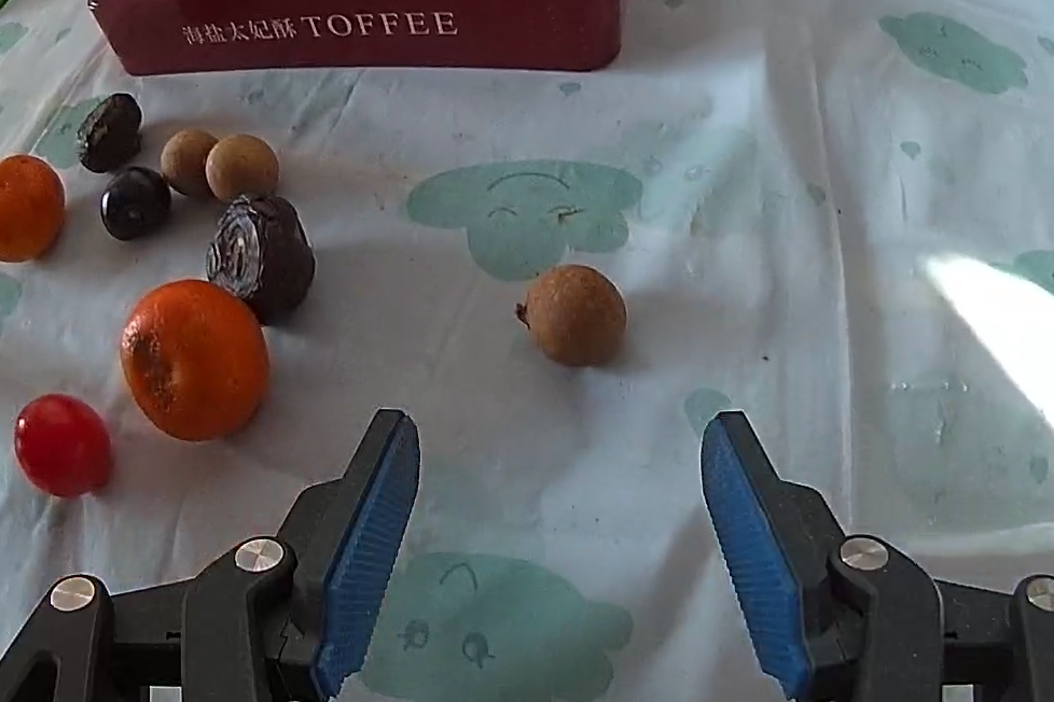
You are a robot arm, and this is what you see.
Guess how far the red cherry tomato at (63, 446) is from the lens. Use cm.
13.8

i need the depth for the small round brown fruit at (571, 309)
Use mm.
156

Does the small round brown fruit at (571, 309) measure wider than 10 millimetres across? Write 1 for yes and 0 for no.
1

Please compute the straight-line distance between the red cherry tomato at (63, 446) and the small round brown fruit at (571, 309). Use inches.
5.7

